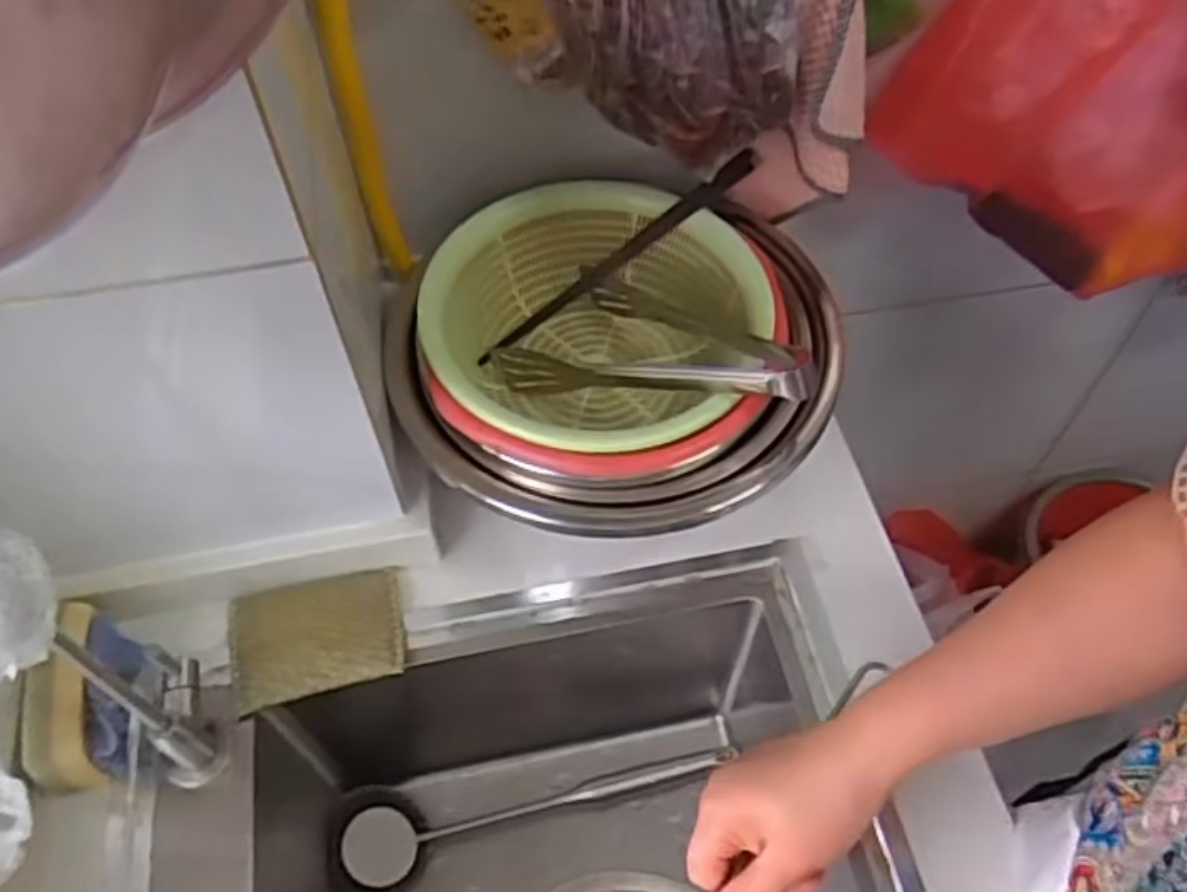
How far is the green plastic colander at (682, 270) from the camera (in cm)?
66.7
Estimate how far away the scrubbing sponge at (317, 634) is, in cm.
62.8
